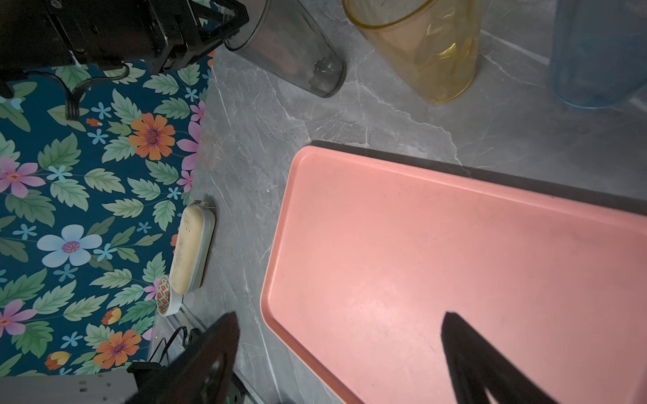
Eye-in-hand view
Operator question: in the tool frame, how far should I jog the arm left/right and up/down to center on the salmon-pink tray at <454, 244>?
4.6 inches right, 2.0 inches down
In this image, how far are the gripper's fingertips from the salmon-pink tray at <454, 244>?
6.9 inches
